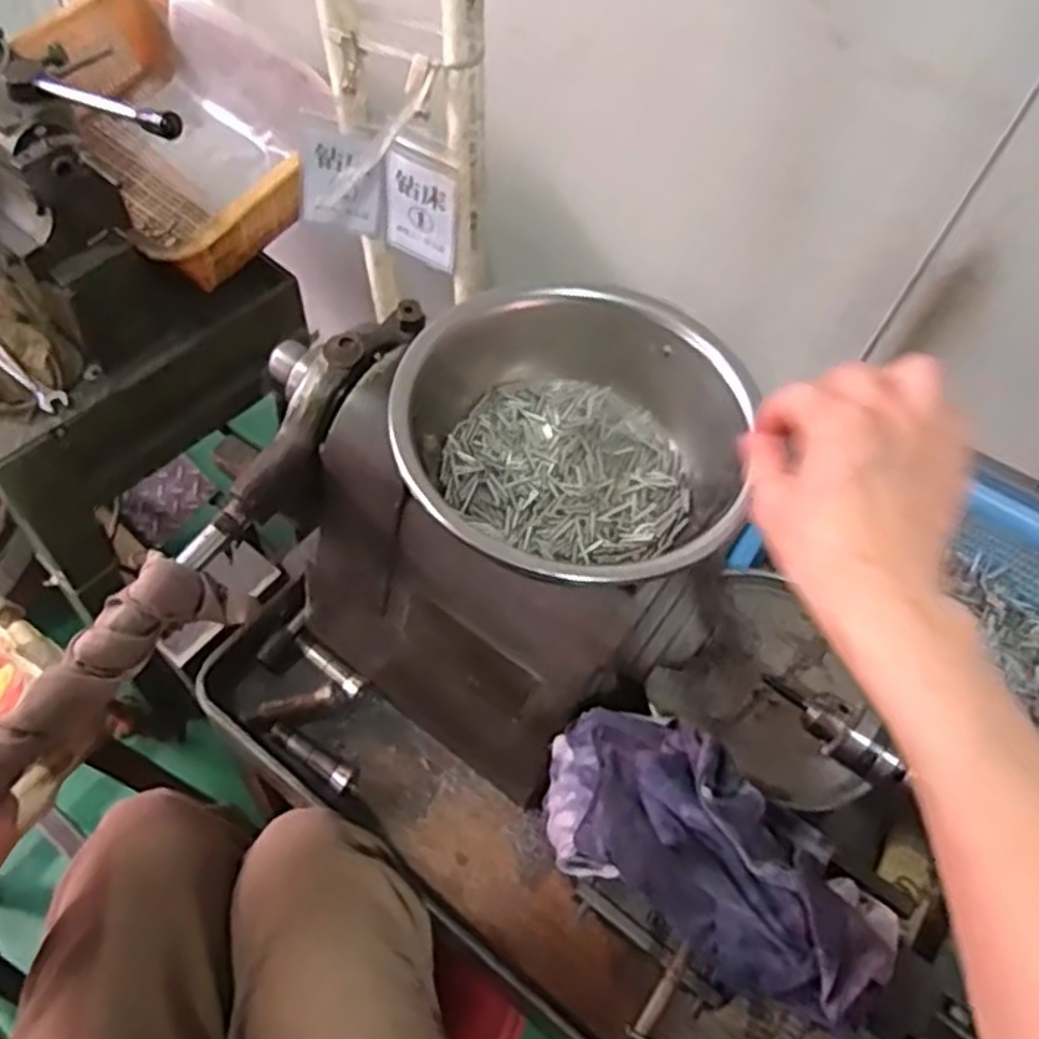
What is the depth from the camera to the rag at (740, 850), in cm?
42.5
